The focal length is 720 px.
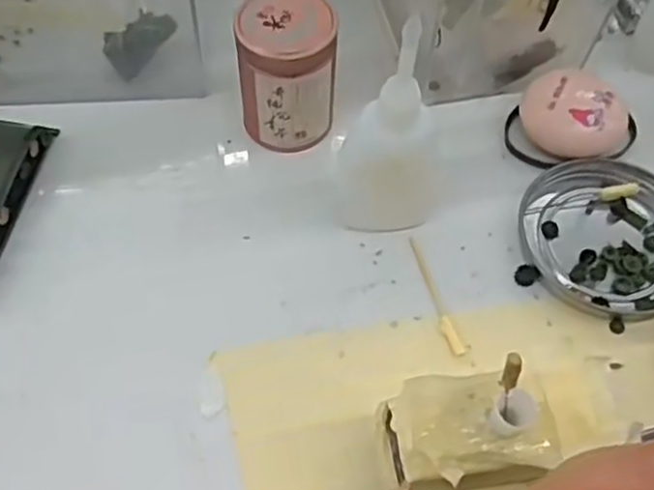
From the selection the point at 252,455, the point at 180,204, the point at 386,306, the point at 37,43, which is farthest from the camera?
the point at 37,43

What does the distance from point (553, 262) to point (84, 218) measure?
21.7 cm

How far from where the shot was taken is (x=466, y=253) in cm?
32.6

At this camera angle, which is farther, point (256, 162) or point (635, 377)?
point (256, 162)

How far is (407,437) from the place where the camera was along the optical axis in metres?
0.245

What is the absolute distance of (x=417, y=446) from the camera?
24.5 centimetres

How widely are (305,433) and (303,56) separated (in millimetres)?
155

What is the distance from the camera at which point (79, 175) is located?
347 mm

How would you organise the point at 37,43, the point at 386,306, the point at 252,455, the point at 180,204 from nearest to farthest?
the point at 252,455, the point at 386,306, the point at 180,204, the point at 37,43

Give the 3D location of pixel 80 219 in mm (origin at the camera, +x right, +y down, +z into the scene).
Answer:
(-117, -12, 336)

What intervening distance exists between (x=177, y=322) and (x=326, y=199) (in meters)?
0.089

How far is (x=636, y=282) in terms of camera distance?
318 millimetres

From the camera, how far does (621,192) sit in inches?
13.29

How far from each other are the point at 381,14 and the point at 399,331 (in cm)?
19.2

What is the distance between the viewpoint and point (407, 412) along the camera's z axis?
0.245 meters

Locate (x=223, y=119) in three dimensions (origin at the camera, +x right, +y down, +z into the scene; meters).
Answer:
(-0.052, -0.064, 0.363)

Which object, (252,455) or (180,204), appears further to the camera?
(180,204)

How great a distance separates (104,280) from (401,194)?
0.138 m

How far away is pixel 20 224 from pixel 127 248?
0.053 metres

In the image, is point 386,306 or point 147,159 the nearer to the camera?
point 386,306

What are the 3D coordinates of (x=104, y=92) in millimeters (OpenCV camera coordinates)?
(-115, -79, 367)

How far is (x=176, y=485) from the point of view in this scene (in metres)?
0.272

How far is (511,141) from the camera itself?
35.4cm
